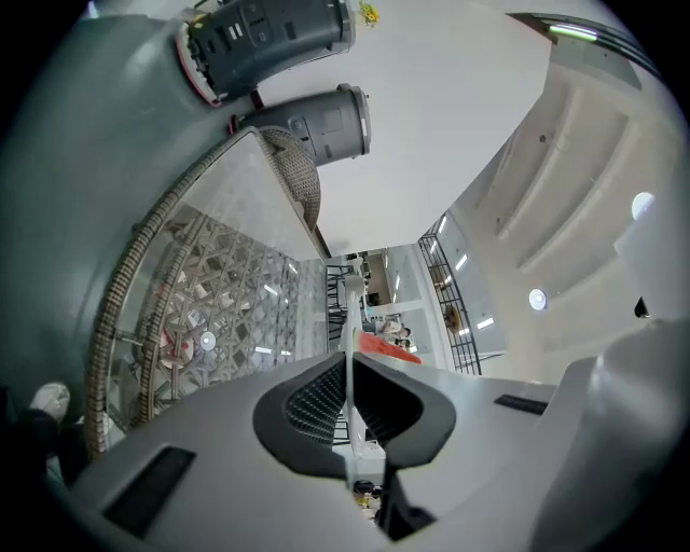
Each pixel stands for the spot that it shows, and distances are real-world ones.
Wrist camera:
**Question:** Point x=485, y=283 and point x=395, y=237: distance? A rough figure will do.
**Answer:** 437 centimeters.

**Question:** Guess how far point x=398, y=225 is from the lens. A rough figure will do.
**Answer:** 283 centimeters.

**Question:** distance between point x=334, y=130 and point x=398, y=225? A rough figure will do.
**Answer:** 218 centimeters.

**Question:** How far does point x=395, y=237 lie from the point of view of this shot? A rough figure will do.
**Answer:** 314 centimeters.

